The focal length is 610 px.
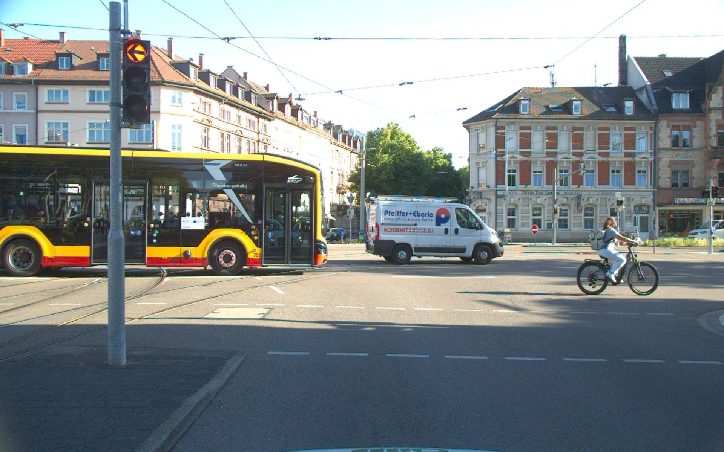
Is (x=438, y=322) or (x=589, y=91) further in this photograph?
(x=589, y=91)

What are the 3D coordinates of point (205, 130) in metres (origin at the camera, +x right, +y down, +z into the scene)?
(-16.45, -8.87, 61.68)

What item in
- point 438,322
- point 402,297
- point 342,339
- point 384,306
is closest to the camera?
point 342,339

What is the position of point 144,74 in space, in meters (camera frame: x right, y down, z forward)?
(-2.23, -1.41, 6.08)

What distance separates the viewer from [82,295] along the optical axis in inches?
474

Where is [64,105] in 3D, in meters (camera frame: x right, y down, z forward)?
(-28.40, -10.41, 56.96)

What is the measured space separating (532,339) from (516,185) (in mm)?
51558

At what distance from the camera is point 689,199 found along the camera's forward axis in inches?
2210

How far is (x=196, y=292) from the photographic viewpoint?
40.6 feet

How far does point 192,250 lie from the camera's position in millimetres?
16272

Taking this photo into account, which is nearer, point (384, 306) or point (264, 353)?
point (264, 353)

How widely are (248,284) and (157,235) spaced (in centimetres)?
362

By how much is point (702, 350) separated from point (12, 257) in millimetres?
15827

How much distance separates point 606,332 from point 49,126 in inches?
2353

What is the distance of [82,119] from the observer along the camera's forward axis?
57.1 meters

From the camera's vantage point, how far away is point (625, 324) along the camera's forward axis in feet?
31.3

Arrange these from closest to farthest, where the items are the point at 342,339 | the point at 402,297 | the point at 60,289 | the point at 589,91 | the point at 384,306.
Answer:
the point at 342,339 < the point at 384,306 < the point at 402,297 < the point at 60,289 < the point at 589,91

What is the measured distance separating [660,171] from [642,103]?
6.90m

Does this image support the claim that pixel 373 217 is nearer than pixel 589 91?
Yes

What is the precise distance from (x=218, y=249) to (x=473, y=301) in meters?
7.60

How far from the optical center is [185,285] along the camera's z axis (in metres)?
14.1

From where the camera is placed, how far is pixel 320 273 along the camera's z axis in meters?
17.2

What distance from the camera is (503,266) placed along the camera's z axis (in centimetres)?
2071
